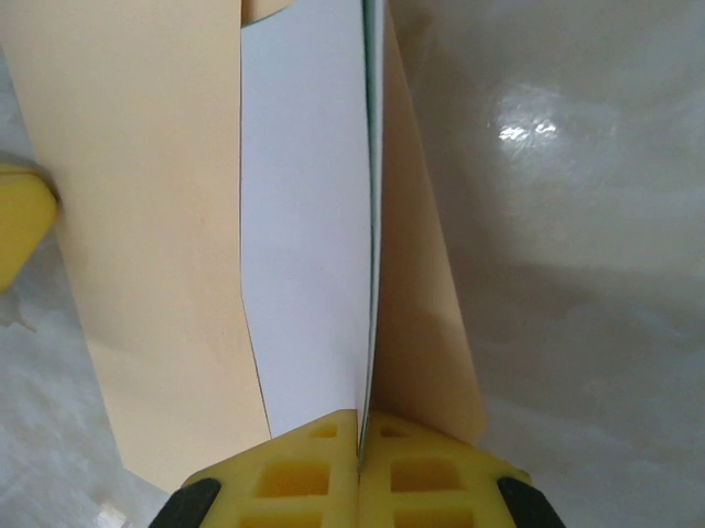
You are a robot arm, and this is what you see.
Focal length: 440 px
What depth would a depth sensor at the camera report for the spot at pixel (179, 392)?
15.6 centimetres
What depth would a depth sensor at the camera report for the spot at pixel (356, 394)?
10.7 centimetres
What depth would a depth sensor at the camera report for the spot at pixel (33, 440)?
24.4 centimetres
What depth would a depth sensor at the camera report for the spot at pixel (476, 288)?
9.1 centimetres
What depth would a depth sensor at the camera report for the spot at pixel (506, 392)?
9.6 centimetres
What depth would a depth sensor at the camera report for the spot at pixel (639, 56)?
6.6 centimetres
